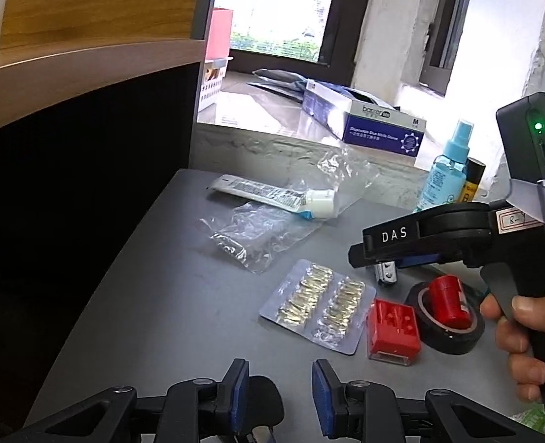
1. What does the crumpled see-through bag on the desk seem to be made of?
It seems to be made of thin clear plastic.
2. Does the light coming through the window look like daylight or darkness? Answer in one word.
Daylight
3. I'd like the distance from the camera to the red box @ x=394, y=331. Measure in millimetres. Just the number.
221
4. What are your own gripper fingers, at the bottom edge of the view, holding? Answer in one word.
Nothing
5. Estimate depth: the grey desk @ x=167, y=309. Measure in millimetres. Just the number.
235
